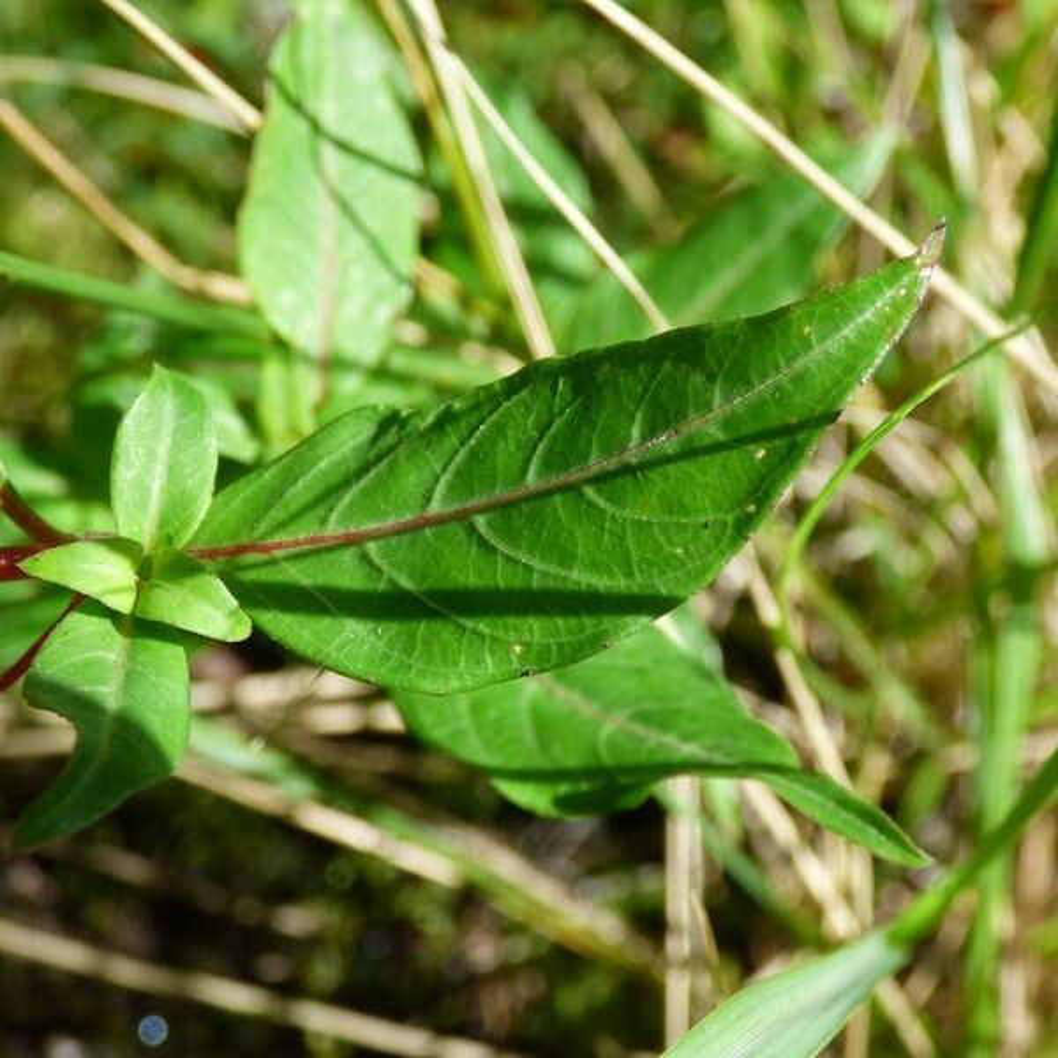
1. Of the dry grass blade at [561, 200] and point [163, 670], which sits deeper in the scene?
dry grass blade at [561, 200]
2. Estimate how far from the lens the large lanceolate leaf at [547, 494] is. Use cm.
16.7
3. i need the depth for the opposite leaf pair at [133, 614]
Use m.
0.172
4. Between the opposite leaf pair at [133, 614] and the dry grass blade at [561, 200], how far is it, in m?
0.064
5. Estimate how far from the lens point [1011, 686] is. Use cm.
24.3
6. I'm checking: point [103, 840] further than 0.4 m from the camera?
Nope
